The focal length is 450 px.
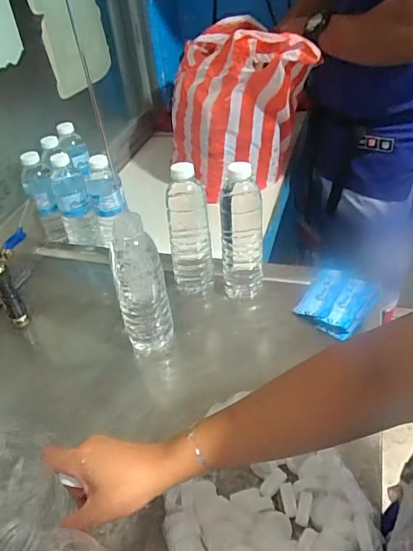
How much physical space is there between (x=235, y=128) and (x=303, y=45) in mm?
191

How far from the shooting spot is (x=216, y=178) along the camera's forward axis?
0.95 metres

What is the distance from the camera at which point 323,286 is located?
2.272ft

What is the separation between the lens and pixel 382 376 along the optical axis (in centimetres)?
38.7

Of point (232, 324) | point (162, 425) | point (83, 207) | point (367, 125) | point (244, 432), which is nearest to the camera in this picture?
point (244, 432)

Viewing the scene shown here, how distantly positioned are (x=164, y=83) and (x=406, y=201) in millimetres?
791

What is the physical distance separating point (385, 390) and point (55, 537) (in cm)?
27.6

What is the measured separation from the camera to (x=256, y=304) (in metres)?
0.70

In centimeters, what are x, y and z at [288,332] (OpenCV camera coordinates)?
(11.8, 8.2, 65.2)

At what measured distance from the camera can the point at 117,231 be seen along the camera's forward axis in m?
0.52

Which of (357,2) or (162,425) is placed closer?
(162,425)

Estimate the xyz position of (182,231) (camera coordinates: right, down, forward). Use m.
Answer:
(-0.036, -0.065, 0.667)

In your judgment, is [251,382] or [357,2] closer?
[251,382]

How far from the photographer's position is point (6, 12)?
781mm

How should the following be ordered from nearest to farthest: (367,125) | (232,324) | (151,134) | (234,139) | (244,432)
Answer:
(244,432) → (232,324) → (234,139) → (367,125) → (151,134)

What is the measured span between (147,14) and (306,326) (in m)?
1.02

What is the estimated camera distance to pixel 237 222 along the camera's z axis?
646 mm

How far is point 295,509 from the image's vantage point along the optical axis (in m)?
0.45

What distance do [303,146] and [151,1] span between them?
603 mm

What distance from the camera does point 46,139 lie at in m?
0.84

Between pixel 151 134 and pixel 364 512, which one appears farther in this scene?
pixel 151 134

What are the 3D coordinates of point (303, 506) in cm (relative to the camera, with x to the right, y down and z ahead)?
(9.4, 22.5, 44.3)

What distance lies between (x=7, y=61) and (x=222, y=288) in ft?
1.81
